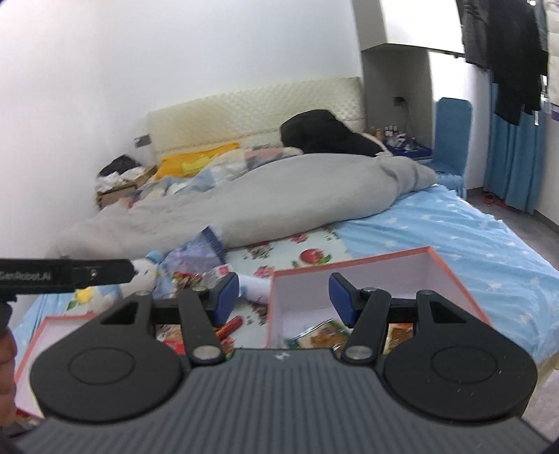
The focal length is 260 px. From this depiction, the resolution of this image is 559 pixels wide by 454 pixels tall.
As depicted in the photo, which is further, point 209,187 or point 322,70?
point 322,70

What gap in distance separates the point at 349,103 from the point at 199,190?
147.8cm

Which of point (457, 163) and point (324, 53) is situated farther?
point (324, 53)

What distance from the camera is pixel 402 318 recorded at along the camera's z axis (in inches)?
3.21

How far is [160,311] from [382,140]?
87.82 inches

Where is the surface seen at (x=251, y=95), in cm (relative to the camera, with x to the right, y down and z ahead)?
(-25.8, -94.2, 187.4)

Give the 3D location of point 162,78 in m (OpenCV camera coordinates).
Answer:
(-1.029, -1.169, 1.802)

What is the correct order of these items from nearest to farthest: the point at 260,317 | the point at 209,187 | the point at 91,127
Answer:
1. the point at 260,317
2. the point at 209,187
3. the point at 91,127

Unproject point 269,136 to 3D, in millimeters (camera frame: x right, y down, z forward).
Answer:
(-117, -630, 2001)

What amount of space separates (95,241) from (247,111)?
1.53m

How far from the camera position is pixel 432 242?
0.66 meters

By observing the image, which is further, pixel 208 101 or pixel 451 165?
pixel 208 101

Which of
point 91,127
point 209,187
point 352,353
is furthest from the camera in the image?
point 91,127

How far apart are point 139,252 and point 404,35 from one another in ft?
6.49

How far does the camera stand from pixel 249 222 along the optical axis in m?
0.79

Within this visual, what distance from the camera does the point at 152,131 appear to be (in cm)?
191.1

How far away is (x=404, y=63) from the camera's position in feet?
5.66

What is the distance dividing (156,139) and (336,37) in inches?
68.39

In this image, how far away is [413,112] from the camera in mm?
1848

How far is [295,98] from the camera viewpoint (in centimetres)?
190.8

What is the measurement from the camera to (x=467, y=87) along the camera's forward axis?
1519 millimetres

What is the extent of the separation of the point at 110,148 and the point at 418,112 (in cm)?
272.0

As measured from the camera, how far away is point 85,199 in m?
1.54
